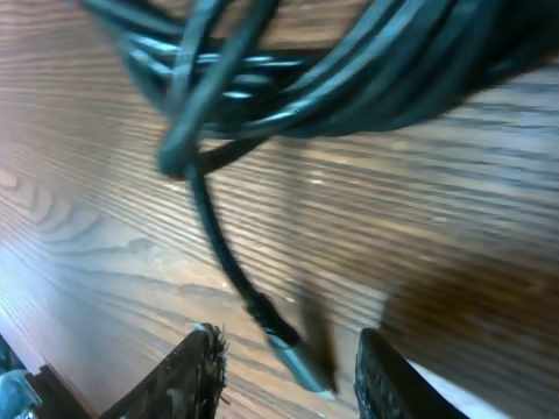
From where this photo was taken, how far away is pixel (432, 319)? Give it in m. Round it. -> Roughly 0.09 m.
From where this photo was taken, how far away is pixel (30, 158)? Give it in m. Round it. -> Roughly 0.26 m.
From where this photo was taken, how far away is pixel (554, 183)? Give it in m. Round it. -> Roughly 0.07 m.
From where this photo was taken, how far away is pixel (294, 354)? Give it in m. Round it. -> Roughly 0.11 m.
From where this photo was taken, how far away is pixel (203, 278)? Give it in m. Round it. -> Roughly 0.15 m.
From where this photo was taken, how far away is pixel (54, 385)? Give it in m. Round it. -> Roughly 0.36 m.
